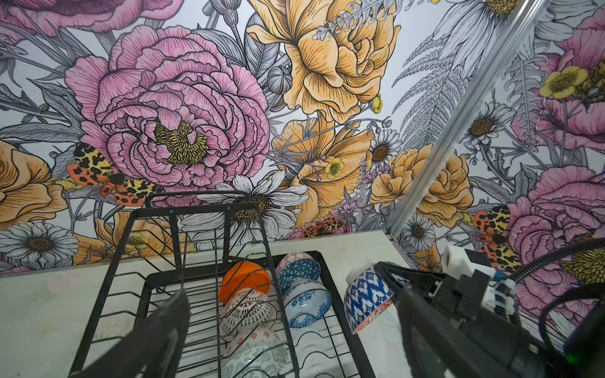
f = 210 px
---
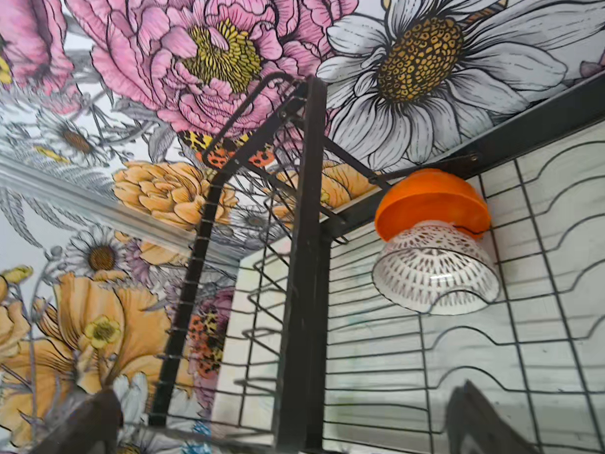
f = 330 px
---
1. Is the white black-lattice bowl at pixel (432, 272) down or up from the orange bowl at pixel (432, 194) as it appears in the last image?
down
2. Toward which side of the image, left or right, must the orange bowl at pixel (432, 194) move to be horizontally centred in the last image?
left
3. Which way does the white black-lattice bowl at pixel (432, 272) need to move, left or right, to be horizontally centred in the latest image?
left
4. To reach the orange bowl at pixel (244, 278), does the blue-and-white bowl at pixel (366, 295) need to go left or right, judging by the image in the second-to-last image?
left
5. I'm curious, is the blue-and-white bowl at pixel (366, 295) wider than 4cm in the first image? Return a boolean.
true
